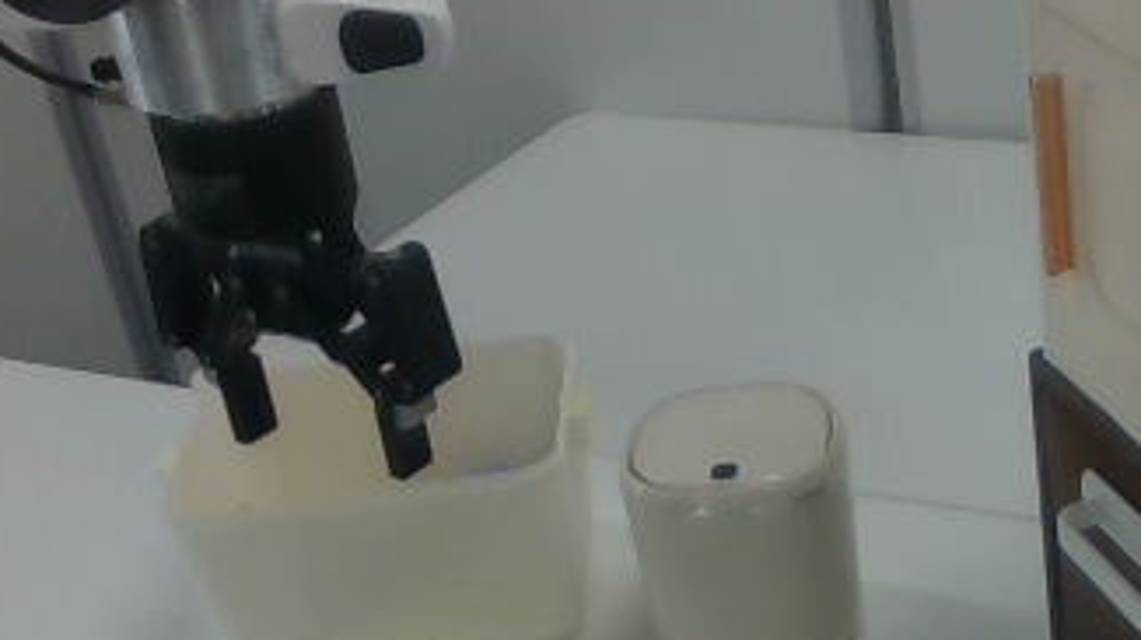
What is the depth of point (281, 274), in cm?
88.1
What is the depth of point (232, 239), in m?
0.85
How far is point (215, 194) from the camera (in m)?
0.84
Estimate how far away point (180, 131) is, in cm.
84.2
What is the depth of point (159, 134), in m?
0.84
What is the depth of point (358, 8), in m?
0.82
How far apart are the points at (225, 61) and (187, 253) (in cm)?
13.3
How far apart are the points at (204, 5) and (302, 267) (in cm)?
11.8
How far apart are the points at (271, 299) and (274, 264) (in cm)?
1.5
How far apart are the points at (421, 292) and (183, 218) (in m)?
0.10
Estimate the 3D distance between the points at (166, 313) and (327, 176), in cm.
12.7
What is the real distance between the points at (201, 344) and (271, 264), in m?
0.07
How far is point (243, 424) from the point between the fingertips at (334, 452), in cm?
4.6
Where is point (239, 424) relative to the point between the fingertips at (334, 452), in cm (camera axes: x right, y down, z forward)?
-4.4, -1.3, 0.8
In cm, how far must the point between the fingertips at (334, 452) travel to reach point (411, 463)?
5.4
